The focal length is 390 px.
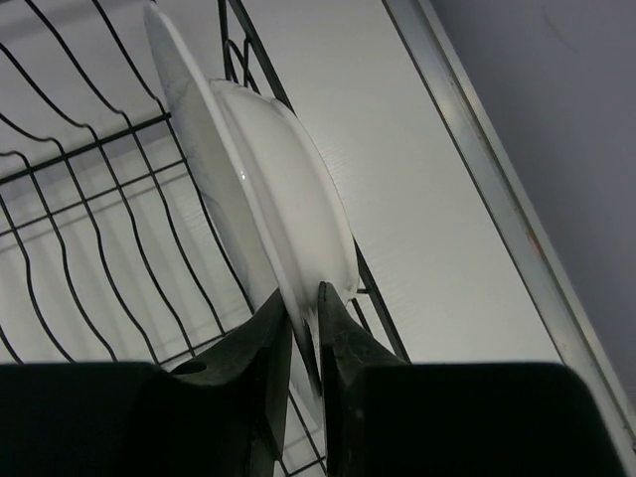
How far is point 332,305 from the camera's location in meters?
0.116

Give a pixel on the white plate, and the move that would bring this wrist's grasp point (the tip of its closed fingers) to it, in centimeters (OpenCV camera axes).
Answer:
[260,188], offset (-1.2, -3.5, -3.5)

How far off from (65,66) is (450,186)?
1.094 feet

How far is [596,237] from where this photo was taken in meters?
0.320

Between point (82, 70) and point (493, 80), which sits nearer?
point (82, 70)

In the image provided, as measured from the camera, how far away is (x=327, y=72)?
338mm

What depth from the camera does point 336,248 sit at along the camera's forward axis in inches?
5.73

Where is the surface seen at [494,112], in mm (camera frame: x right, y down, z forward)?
(162, -120, 363)

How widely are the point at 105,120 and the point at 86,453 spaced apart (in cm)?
34.2

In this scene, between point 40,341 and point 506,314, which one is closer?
point 40,341

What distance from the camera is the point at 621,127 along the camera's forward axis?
0.263 meters

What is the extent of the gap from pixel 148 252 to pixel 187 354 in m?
0.085

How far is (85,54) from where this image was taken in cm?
31.6

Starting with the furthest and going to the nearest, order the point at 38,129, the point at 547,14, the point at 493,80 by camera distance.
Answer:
the point at 493,80
the point at 38,129
the point at 547,14

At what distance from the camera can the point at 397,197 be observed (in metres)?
0.334

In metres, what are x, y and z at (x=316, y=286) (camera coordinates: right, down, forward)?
(-0.001, 0.015, 0.131)

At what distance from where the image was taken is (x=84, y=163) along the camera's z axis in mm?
308

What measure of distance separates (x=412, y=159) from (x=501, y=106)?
0.327 ft
